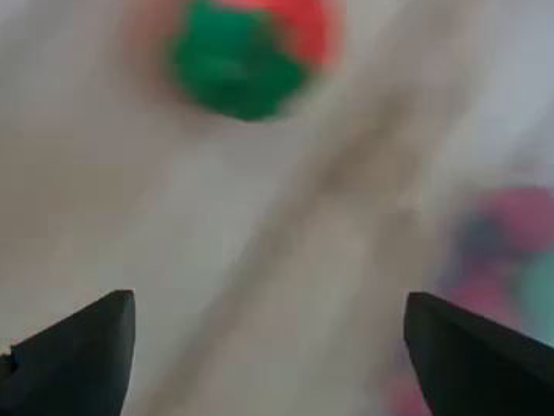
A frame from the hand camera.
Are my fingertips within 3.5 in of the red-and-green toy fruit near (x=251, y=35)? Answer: yes
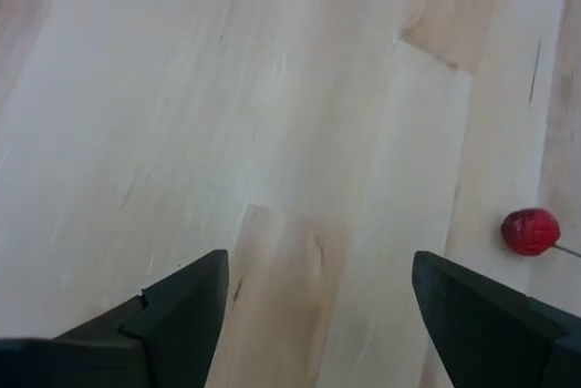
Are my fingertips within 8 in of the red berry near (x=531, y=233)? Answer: yes
